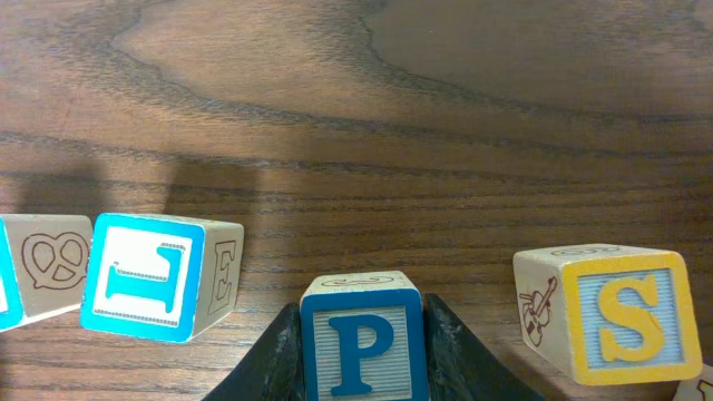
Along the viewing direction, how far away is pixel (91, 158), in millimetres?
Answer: ~126 millimetres
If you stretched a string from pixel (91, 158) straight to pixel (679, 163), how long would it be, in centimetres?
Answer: ~20.0 centimetres
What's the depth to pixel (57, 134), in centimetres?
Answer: ~12.7 centimetres
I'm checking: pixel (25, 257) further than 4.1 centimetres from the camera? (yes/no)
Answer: Yes
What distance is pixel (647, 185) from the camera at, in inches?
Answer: ~4.7 inches
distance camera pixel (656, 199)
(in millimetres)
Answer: ~118 millimetres
